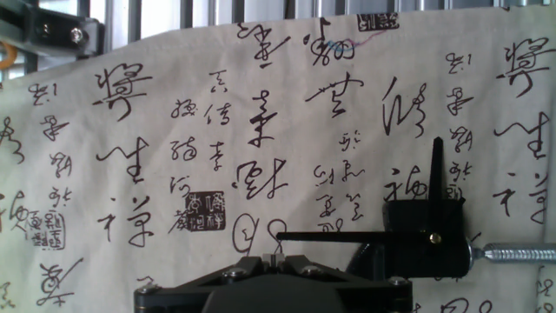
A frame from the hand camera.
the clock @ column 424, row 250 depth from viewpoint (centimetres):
27.4
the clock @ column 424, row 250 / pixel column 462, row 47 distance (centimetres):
15.5
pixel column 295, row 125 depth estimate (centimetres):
29.9
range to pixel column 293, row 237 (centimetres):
29.5
